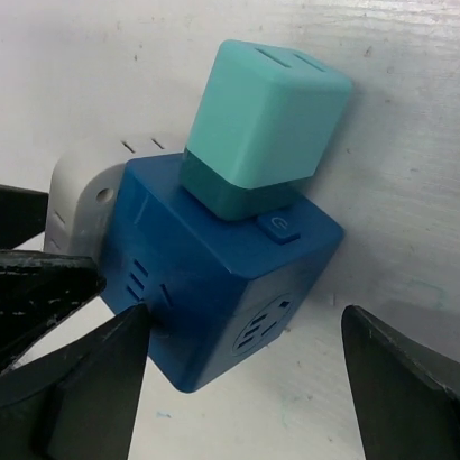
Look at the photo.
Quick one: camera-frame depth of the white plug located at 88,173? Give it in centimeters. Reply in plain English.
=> It's 13.9 cm away.
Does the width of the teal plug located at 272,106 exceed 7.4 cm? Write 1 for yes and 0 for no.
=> 0
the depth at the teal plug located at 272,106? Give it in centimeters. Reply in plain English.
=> 11.2 cm from the camera.
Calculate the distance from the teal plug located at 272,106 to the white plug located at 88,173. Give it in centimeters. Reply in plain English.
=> About 6.4 cm apart.
